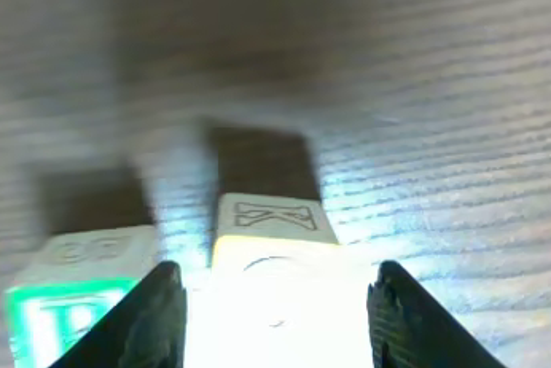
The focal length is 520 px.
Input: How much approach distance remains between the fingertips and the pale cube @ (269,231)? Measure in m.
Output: 0.026 metres
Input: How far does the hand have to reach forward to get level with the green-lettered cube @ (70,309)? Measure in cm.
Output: 1.4 centimetres
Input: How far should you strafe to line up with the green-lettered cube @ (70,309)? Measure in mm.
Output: 45 millimetres left
